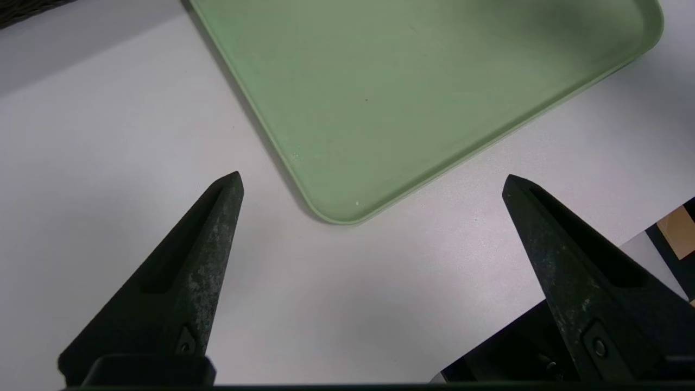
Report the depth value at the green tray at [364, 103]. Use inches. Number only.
11.9
